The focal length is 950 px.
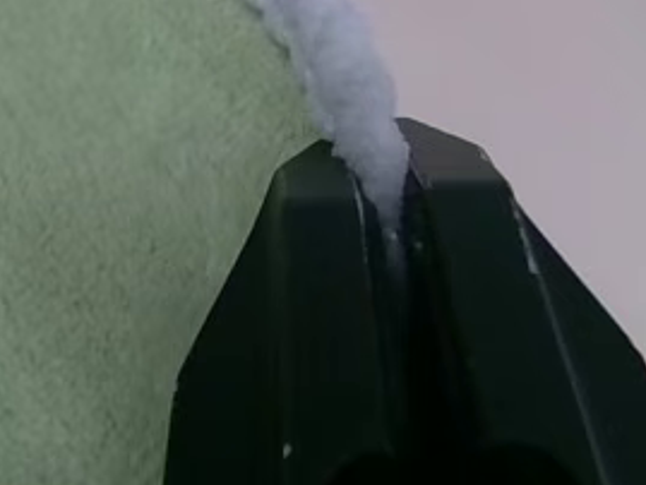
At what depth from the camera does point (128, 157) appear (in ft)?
0.354

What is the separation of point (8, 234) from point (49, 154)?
1.0 centimetres

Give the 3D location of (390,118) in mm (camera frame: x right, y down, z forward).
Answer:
(6, -12, 91)

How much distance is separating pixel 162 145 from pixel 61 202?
0.013 metres

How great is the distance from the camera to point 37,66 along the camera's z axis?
0.369 feet

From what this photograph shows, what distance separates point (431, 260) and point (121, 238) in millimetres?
46

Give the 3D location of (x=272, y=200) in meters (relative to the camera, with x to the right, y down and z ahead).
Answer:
(-0.004, -0.004, 0.078)

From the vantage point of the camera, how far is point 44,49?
11.3cm

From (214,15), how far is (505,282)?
0.058 m

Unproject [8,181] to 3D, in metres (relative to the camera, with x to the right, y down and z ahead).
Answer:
(-0.036, -0.007, 0.107)

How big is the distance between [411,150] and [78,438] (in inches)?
1.76

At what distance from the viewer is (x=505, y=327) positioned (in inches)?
2.58

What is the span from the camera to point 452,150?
8.4 cm

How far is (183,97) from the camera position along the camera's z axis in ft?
0.358

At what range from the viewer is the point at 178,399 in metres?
0.066

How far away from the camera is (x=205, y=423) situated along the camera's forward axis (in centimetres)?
6.5

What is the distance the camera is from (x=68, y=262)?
4.10 inches
